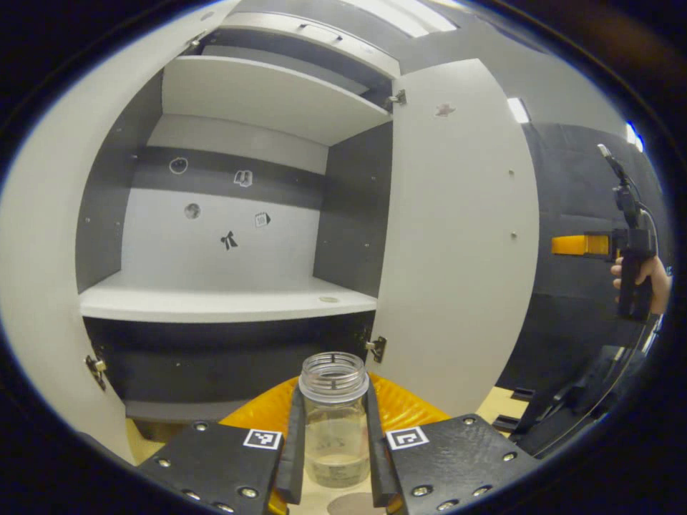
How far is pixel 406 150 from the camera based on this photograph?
0.394 metres

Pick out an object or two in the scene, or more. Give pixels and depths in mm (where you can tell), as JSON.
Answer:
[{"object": "coaster", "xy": [356, 503]}, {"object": "bottle", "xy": [335, 421], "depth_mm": 95}, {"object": "cabinet", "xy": [231, 300], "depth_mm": 306}]

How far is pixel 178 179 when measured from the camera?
40.5cm

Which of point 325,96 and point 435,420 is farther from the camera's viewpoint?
point 325,96

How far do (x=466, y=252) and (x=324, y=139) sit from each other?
0.539 m

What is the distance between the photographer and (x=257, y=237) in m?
0.545

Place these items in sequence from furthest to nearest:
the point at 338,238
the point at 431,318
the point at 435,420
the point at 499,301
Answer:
the point at 338,238 > the point at 431,318 > the point at 499,301 > the point at 435,420

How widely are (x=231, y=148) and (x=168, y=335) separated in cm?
55.6

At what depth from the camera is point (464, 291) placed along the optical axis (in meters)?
0.299

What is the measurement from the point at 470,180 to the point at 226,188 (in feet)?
1.695

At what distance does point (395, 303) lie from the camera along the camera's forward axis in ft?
1.306

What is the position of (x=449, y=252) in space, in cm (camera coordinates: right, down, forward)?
(16.2, -1.0, 32.4)

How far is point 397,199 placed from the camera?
1.351 feet

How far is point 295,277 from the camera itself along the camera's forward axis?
62.0cm

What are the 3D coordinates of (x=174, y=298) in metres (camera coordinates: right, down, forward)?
(-0.241, 0.066, 0.258)

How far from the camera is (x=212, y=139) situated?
434 millimetres

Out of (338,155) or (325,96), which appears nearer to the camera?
(325,96)

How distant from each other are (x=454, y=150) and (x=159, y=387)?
0.708 metres
